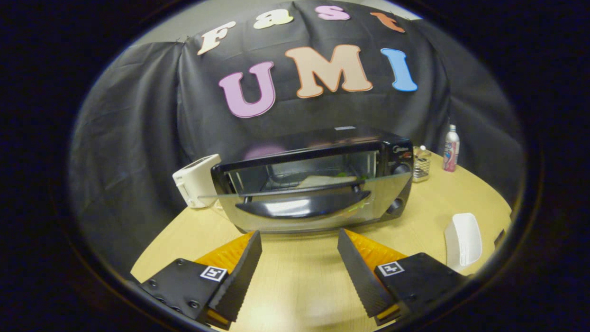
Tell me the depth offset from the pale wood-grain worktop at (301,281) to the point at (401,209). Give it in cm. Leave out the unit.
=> 3.6
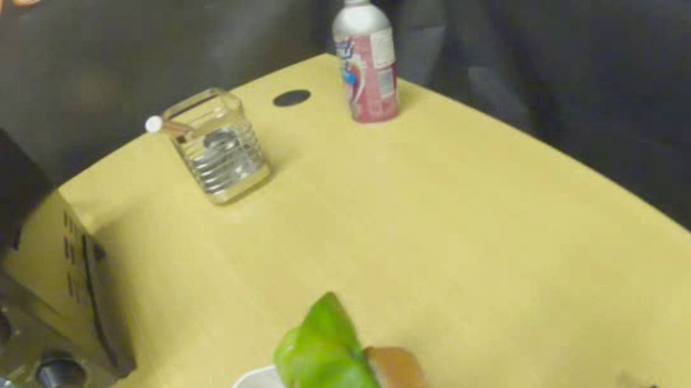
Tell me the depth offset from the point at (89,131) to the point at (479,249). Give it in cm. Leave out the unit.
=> -28.4
